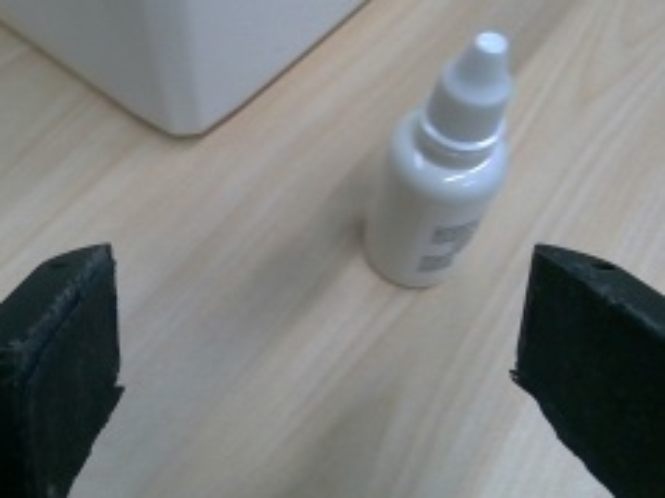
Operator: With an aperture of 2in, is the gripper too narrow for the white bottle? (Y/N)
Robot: N
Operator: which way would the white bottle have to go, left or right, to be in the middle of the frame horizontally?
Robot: left
